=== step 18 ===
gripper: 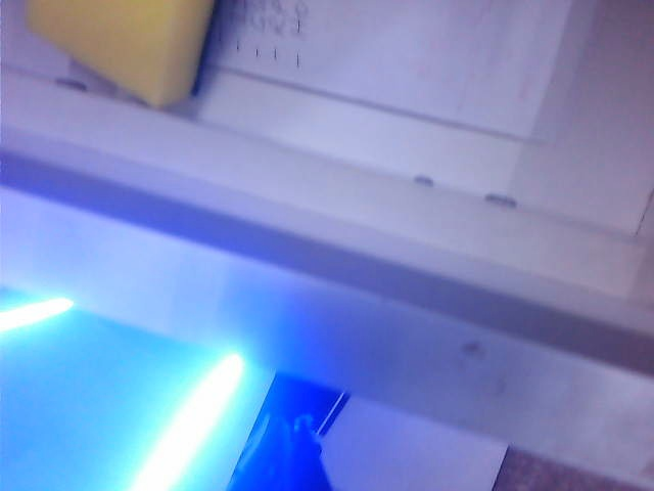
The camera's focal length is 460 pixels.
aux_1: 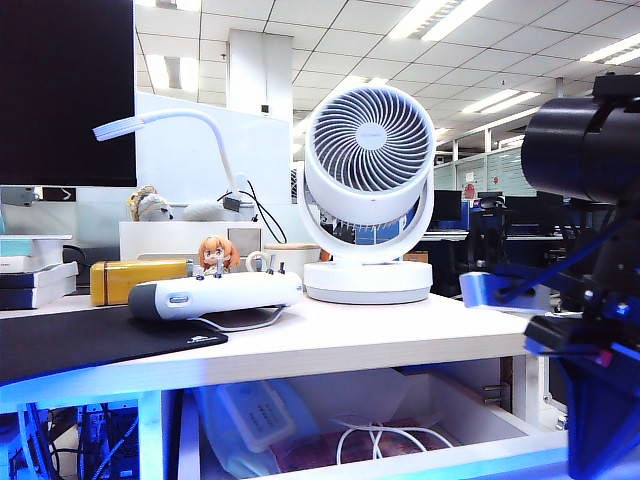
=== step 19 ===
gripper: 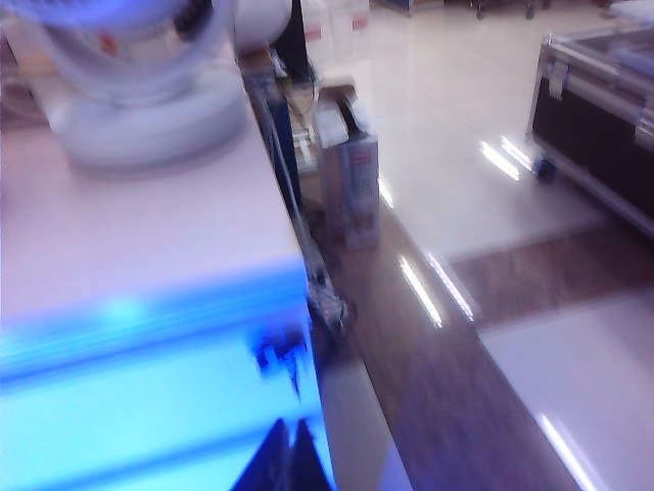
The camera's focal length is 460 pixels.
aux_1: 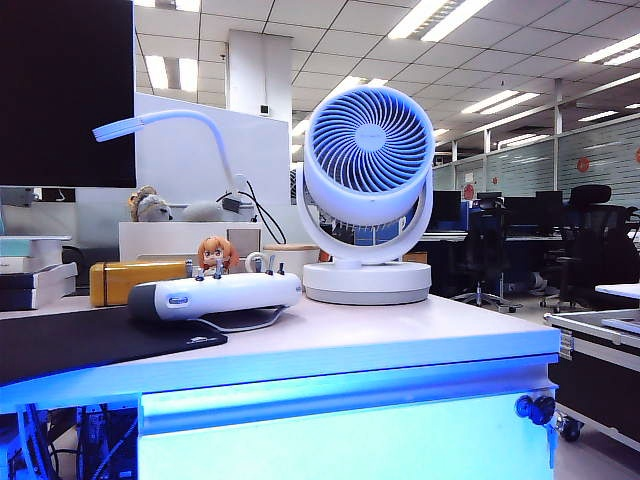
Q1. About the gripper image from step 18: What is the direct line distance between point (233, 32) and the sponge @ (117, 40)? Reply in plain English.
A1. Estimated: 53 mm.

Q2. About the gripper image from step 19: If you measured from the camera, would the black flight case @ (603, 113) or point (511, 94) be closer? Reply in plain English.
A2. The black flight case @ (603, 113) sits closer.

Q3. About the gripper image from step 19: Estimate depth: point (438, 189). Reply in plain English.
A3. It's roughly 1851 mm from the lens.

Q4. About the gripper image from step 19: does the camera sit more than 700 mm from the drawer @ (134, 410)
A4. nope

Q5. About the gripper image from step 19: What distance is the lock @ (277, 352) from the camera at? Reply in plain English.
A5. Its depth is about 382 mm.

